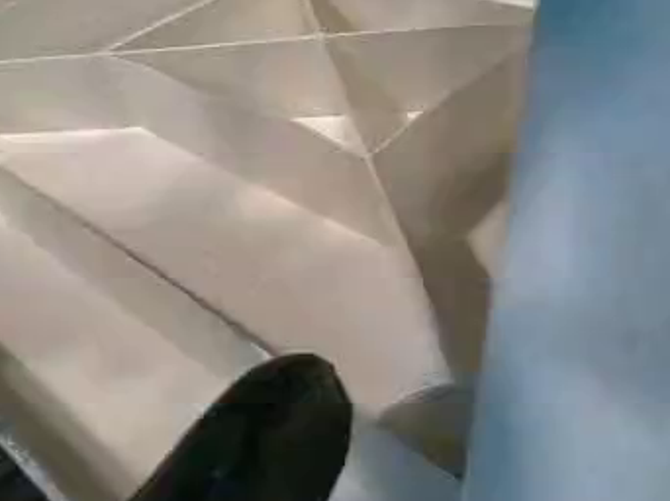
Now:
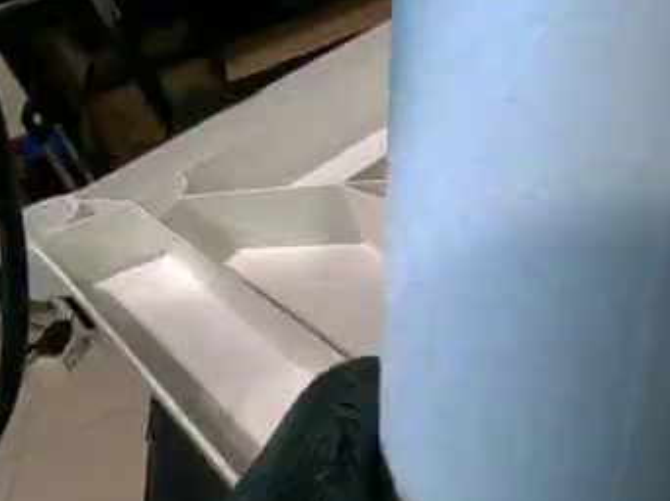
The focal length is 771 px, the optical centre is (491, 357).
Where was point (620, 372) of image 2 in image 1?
out of view
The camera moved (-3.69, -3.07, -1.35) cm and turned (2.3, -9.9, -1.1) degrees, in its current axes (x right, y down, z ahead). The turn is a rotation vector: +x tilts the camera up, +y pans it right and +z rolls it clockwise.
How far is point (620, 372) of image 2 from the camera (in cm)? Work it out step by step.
Same point in image 1: out of view, so can't triangulate
Depth ≈ 6.2 cm
